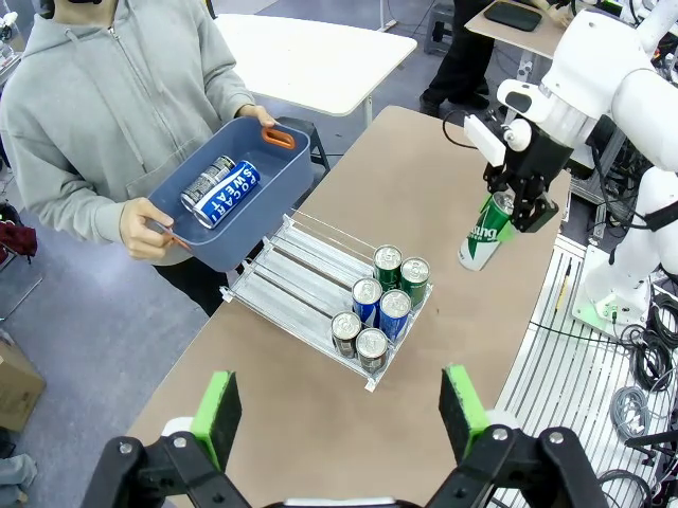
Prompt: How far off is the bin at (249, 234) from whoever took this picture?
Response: 0.639 metres

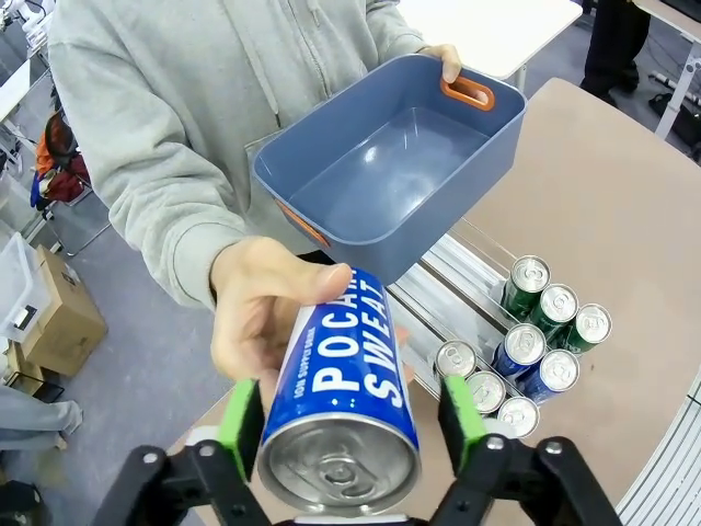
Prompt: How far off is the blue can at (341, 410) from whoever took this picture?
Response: 0.119 metres

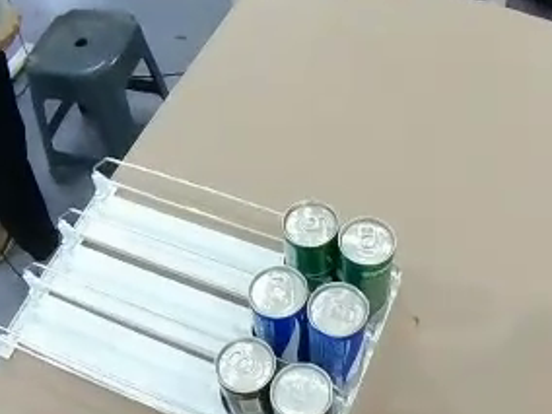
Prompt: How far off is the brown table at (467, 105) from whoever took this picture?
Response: 0.903 metres

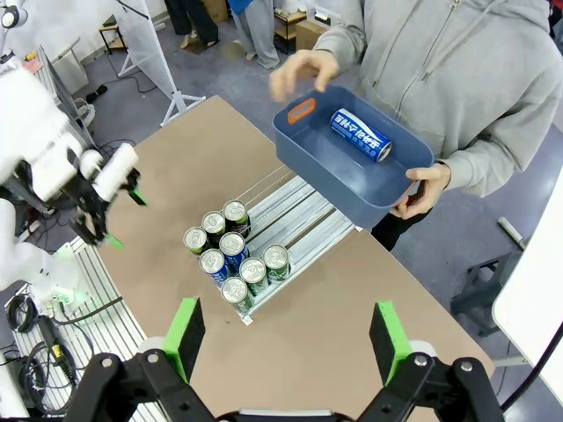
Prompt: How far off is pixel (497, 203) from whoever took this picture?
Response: 1.814 metres

